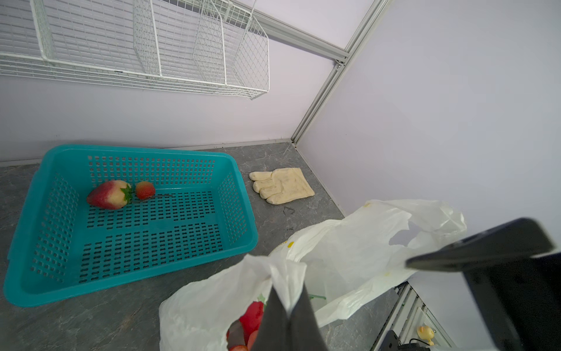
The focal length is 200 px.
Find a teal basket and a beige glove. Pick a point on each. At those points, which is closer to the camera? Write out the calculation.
Teal basket: pixel (82, 249), depth ≈ 37.2 cm
Beige glove: pixel (281, 185), depth ≈ 72.2 cm
Depths: 37.2 < 72.2
Answer: teal basket
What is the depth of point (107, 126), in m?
0.474
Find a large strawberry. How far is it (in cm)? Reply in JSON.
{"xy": [110, 196], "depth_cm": 40.4}
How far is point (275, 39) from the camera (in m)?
0.555
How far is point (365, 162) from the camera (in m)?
0.779
